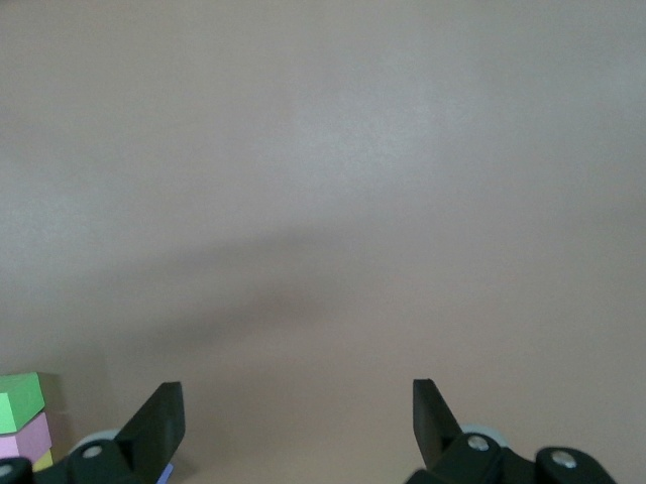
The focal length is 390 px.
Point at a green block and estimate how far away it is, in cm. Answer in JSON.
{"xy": [21, 395], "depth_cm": 56.3}
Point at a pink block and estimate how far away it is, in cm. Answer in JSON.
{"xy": [30, 443], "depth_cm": 57.3}
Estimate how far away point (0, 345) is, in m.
0.597
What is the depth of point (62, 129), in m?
0.554
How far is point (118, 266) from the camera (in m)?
0.585
